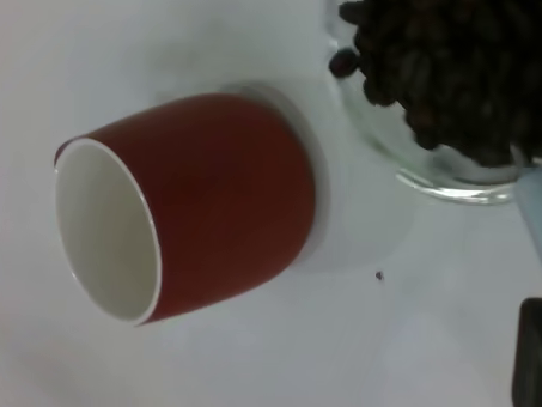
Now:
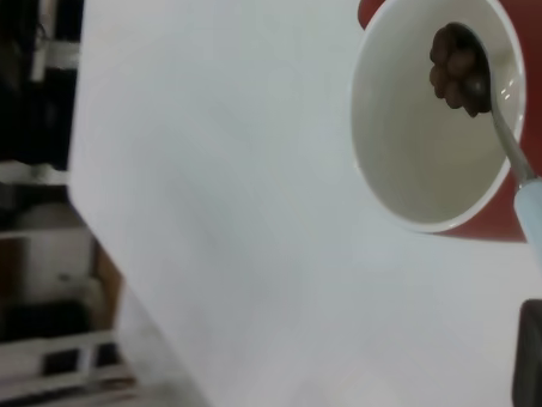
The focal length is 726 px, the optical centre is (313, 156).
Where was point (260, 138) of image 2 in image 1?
[64, 279]
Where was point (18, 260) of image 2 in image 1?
out of view
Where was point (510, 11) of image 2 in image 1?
[128, 153]
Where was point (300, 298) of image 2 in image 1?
[141, 403]
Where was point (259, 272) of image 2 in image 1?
[104, 395]
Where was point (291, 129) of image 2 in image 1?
hidden
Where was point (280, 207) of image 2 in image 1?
[99, 332]
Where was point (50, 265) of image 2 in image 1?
out of view
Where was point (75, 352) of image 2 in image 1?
out of view
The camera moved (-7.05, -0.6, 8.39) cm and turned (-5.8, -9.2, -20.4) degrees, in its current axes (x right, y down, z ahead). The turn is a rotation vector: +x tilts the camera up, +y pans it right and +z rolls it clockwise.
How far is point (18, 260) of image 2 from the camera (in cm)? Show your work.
Same point in image 1: out of view, so can't triangulate
Depth ≈ 279.8 cm
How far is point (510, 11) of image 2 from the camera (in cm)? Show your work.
Same point in image 1: (128, 153)
Lens distortion: small
Corrected for the turn = (128, 153) rotated by (5.8, 9.2, 20.4) degrees = (270, 39)
Parallax in x = 270 − 510 = -240 px
Pixels from centre = 270 − 313 = -43 px
Depth = (focal length × move right − pixels from centre × move ahead) / parallax = (726 × (-7.05) − (-43) × 8.39) / (-240) = (-5118.3 − (-360.77)) / (-240) = -4757.53 / (-240) = 19.8 cm
